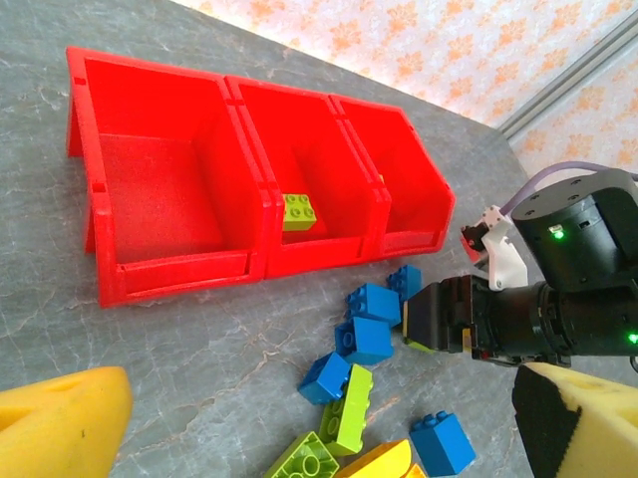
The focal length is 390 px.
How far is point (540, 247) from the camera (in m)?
0.26
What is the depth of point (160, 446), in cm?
24.9
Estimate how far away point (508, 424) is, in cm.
41.6
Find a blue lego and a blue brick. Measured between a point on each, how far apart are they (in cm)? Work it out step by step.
Blue lego: at (442, 443), depth ≈ 32.2 cm
Blue brick: at (329, 373), depth ≈ 30.2 cm
Offset in the image plane ≈ 11.4 cm
Depth offset = 32.2 - 30.2 = 2.0 cm
Distance = √(offset in the image plane² + depth offset²) = √(11.4² + 2.0²) = 11.6 cm
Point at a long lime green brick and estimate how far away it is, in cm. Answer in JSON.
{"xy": [344, 415], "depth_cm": 29.0}
